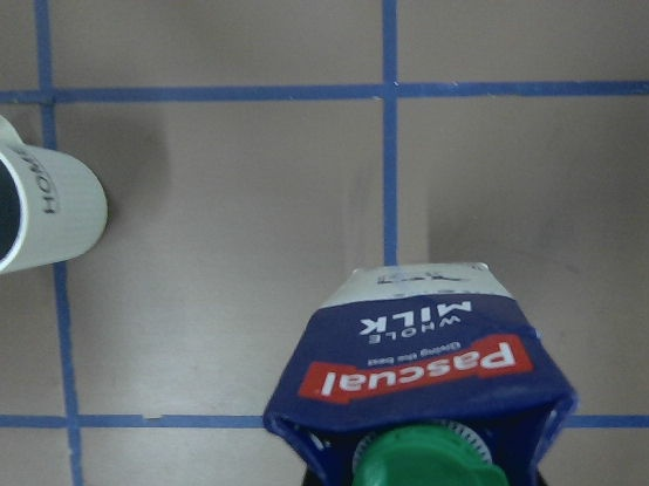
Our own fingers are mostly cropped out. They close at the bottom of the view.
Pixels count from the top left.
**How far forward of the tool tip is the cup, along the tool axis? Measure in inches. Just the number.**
6.8

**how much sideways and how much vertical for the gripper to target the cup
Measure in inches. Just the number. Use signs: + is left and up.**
8.1, 3.4

